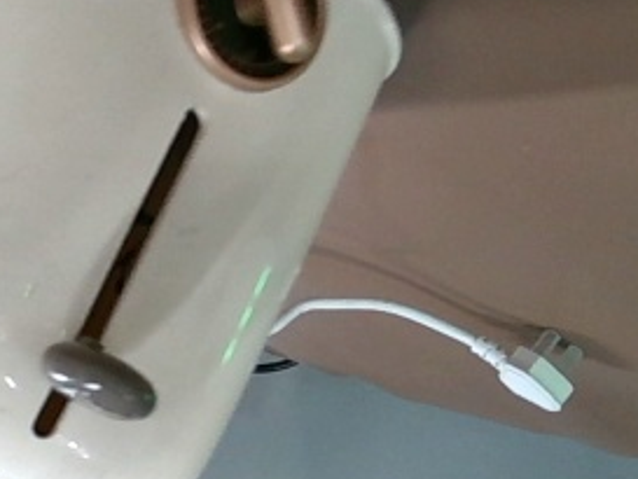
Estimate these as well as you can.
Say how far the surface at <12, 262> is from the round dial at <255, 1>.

That's roughly 7.9 centimetres.

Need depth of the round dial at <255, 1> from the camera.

It's roughly 20.2 centimetres from the lens.

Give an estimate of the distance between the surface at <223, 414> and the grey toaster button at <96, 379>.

That's roughly 6.1 centimetres.

